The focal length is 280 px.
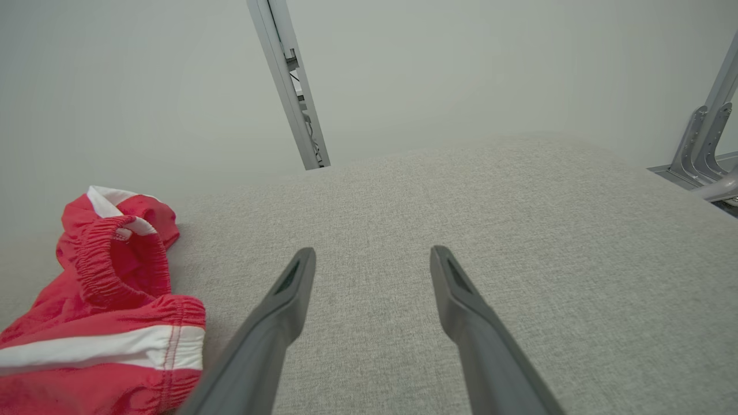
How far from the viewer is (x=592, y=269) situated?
0.194 metres

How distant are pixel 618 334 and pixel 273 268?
237 millimetres

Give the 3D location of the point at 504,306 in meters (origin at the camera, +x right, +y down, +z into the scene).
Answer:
(0.087, 0.049, 0.181)

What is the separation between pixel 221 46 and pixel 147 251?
52.4 centimetres

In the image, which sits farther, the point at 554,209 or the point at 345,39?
the point at 345,39

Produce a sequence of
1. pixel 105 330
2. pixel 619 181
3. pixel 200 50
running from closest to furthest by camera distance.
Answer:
pixel 105 330 < pixel 619 181 < pixel 200 50

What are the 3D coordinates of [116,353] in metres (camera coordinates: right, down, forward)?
(-0.130, 0.064, 0.142)

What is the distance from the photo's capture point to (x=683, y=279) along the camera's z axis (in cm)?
17.6

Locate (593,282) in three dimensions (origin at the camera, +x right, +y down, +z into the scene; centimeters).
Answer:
(14.9, 3.5, 18.5)

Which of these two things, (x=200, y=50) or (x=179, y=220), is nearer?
(x=179, y=220)

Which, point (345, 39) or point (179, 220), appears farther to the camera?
point (345, 39)

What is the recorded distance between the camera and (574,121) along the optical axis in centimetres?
68.9

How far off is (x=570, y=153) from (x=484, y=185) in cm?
13.8

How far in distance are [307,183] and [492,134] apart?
528 mm

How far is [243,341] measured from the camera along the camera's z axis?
0.221 ft

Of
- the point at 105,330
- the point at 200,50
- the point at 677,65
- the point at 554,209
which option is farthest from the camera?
the point at 677,65

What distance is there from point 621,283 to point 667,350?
1.85 inches

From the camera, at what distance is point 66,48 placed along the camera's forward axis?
0.529 meters

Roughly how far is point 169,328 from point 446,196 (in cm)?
24.6

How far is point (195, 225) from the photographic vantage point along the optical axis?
1.062 feet

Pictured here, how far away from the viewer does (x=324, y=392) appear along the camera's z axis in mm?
156

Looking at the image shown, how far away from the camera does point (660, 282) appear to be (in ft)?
0.581

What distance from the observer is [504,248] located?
219 millimetres
